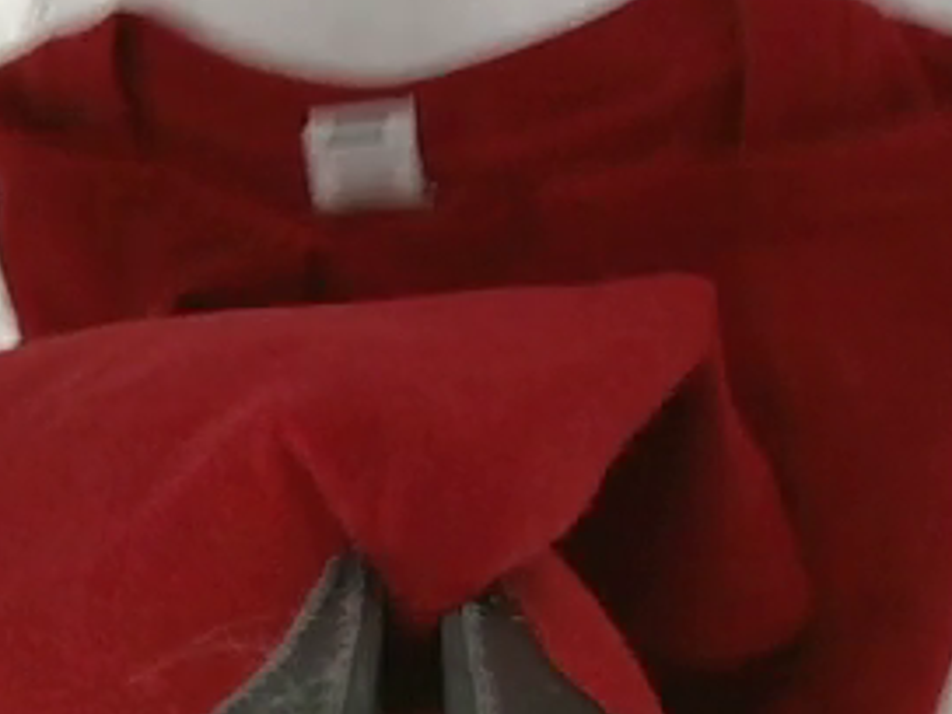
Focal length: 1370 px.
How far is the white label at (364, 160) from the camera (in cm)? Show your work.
Actual size: about 2.2 cm
Edge pixels: (358, 107), (370, 208)
Size in the image = sqrt((370 - 358)^2 + (208 - 107)^2) = 102 px
Depth = focal length * actual size / size in the image = 1370 * 2.2 / 102 = 29.5 cm
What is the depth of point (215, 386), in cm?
16.0
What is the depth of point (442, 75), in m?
0.288
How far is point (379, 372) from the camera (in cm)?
14.8
